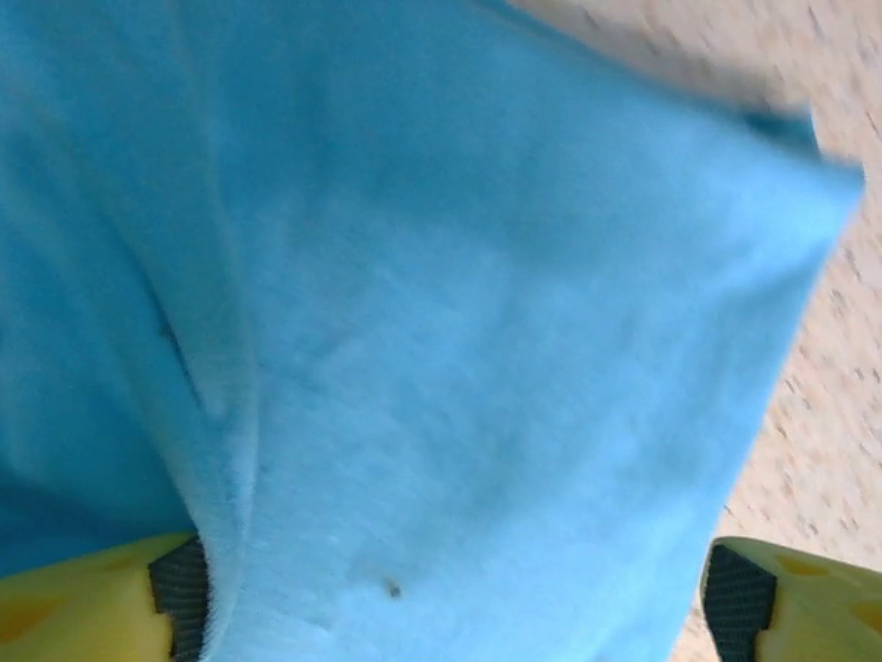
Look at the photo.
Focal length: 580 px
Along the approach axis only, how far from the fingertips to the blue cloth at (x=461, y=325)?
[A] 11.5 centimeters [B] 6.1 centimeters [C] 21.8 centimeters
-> B
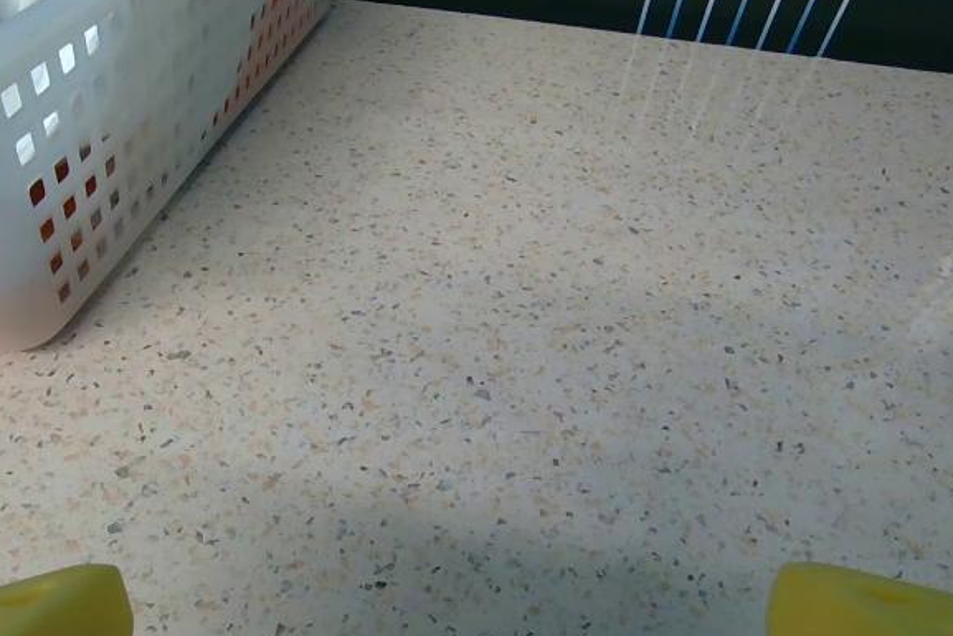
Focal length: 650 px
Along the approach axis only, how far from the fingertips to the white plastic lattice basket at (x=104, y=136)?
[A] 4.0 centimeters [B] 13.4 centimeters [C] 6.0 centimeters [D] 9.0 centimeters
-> B
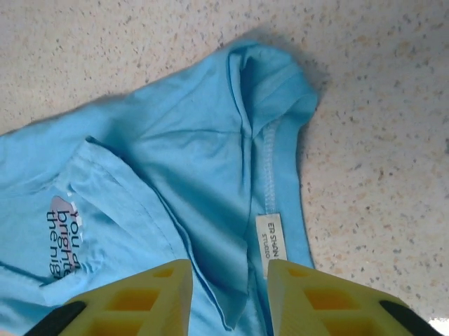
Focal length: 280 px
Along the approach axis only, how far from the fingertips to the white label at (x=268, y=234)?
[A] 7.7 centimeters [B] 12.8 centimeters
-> A
